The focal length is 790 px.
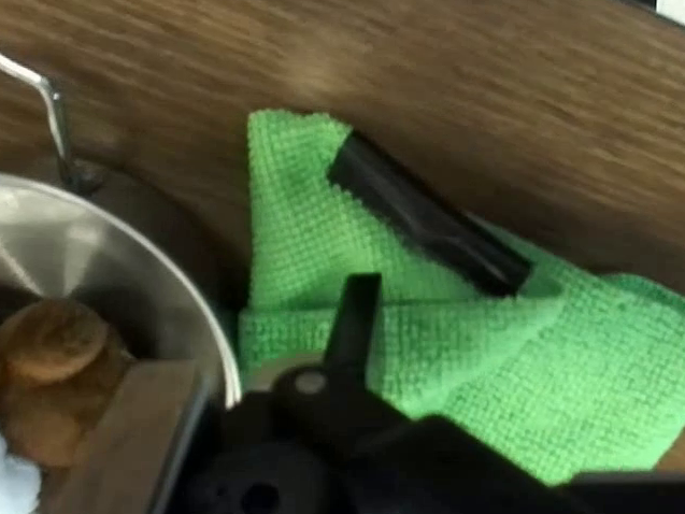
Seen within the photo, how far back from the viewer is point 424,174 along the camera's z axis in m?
0.178

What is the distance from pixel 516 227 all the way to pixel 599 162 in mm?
24

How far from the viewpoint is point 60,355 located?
0.176 metres

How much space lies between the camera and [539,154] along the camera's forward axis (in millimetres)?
173

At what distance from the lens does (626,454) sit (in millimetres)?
192

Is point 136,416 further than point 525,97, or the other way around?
point 525,97

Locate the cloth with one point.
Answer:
(609, 363)

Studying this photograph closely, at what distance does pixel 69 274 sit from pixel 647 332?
0.135m

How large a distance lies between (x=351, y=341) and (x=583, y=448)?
3.66 inches

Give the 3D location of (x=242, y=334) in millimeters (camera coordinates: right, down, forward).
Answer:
(-22, 18, 190)

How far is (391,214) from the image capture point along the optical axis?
0.573 ft

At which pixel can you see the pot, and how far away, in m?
[129,272], 0.194 m

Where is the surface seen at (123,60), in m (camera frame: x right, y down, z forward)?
(-0.046, -0.042, 0.177)

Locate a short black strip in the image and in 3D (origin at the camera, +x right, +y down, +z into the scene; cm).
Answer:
(429,217), at (1.9, -0.9, 17.2)

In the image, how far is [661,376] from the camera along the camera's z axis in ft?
0.593

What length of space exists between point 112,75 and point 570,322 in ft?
0.377

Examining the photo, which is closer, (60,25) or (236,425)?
(236,425)

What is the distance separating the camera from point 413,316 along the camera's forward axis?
0.172 metres

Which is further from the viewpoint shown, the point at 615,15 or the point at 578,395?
the point at 578,395

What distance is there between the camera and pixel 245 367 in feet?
0.627
